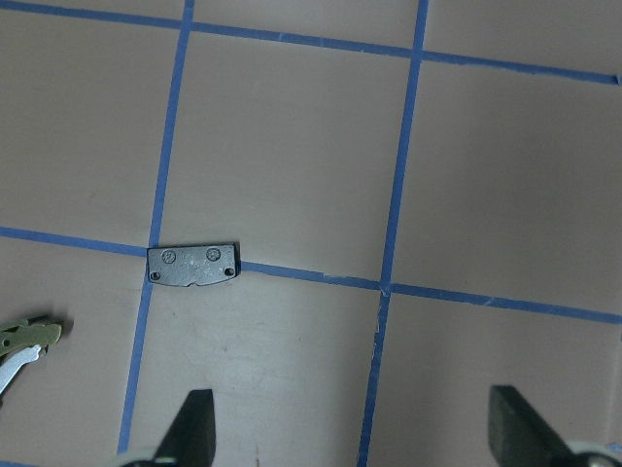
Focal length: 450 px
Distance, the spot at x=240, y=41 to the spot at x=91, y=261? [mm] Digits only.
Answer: 271
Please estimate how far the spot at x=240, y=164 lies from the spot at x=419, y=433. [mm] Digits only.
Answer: 324
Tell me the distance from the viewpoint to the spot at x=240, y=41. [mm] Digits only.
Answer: 459
